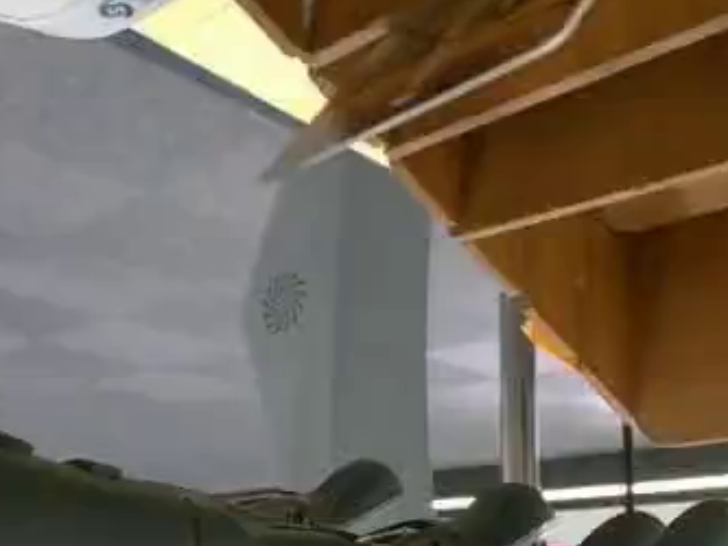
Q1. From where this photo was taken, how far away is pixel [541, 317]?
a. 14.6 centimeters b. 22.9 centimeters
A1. b

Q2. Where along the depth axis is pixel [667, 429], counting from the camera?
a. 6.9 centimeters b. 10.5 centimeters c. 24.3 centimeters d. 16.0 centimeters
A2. c

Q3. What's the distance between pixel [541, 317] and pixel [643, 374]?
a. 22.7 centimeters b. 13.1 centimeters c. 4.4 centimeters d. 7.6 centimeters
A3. c

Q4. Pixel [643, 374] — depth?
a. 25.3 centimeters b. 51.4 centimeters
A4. a

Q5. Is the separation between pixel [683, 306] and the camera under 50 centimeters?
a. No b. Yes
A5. b

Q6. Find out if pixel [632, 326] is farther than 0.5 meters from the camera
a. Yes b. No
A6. b

